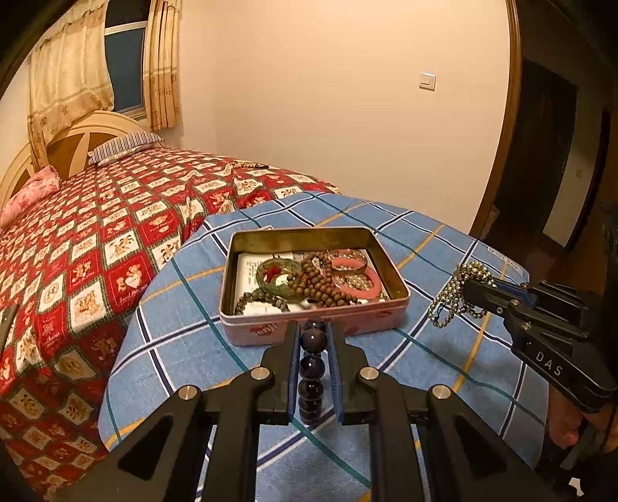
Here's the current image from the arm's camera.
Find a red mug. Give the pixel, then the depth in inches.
not in the image
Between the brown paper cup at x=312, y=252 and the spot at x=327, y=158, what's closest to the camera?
can't see any brown paper cup
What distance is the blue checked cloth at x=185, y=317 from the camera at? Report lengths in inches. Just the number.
9.6
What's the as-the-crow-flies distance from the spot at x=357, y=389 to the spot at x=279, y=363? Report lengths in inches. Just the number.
1.2
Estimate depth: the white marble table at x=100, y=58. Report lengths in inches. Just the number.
no white marble table in view
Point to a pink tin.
x=367, y=322
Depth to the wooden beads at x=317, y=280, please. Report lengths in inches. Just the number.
10.1
